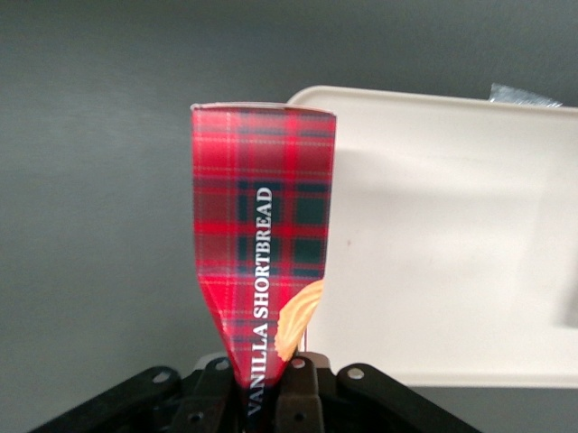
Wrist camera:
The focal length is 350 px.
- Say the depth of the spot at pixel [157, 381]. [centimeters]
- 10.5 cm, roughly.
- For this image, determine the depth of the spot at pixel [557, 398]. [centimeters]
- Approximately 37.5 cm.
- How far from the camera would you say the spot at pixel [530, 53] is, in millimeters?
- Maybe 302 mm.
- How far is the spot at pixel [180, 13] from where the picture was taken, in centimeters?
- Somewhere near 27.4 cm.
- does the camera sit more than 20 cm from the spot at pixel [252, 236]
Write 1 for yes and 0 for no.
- 0
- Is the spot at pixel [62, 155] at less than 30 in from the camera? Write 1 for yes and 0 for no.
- 1
